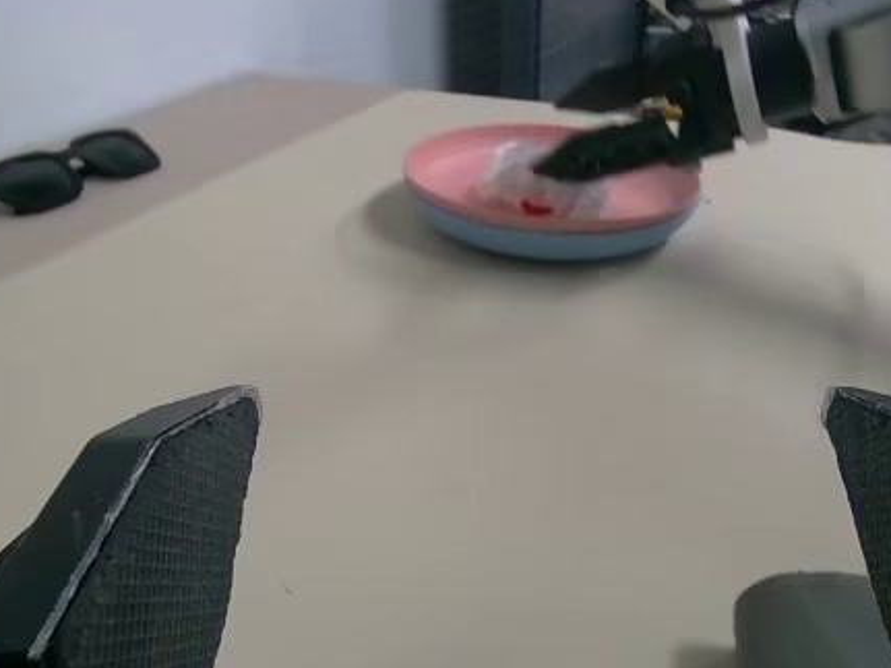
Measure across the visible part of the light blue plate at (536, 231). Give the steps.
True size: about 13.2 cm
Endpoints: (435, 225), (668, 239)
Apparent size = sqrt((668 - 435)^2 + (239 - 225)^2) = 233 px
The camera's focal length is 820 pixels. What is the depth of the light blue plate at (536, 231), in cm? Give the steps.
Distance from the camera = focal length * true size / apparent size = 820 * 13.2 / 233 = 46.5 cm
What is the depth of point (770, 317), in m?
0.407
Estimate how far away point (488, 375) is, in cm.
36.4
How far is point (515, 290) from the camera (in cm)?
43.2
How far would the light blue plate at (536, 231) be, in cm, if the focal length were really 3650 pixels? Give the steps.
Distance from the camera = focal length * true size / apparent size = 3650 * 13.2 / 233 = 206.8 cm
